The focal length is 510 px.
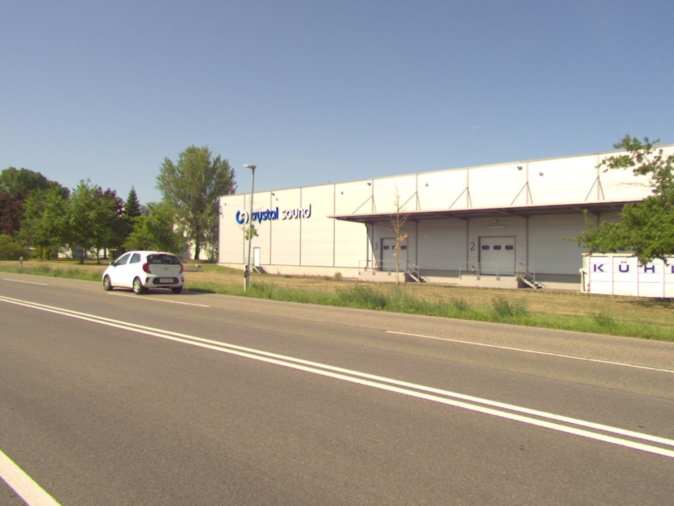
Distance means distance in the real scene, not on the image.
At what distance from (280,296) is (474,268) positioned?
1069 inches

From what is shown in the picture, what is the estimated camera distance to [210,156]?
260 feet

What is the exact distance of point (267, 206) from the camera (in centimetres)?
5854

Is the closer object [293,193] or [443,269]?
[443,269]

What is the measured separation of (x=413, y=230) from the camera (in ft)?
147

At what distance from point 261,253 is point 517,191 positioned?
3108cm

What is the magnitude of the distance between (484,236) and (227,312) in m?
31.4

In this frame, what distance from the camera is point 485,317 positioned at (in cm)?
1168

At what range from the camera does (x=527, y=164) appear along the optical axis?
37.7m

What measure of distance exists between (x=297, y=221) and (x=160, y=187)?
102ft

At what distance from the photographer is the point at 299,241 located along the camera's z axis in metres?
54.6

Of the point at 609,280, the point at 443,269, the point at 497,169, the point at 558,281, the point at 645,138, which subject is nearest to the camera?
the point at 645,138

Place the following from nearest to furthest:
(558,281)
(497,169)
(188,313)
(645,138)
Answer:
1. (188,313)
2. (645,138)
3. (558,281)
4. (497,169)

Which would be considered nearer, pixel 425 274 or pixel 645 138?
pixel 645 138

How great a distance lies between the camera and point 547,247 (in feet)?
120

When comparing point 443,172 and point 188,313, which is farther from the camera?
point 443,172

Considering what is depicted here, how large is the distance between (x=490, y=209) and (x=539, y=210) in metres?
3.39

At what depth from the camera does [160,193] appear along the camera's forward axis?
75.3 meters

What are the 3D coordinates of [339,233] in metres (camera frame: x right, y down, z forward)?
(0.23, -1.88, 50.73)

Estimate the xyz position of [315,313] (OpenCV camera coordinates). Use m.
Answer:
(-0.52, 1.47, 12.71)

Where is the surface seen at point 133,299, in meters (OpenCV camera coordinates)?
(-6.34, 1.40, 15.98)

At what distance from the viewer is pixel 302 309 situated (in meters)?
14.1

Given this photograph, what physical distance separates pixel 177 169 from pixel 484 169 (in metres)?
54.6
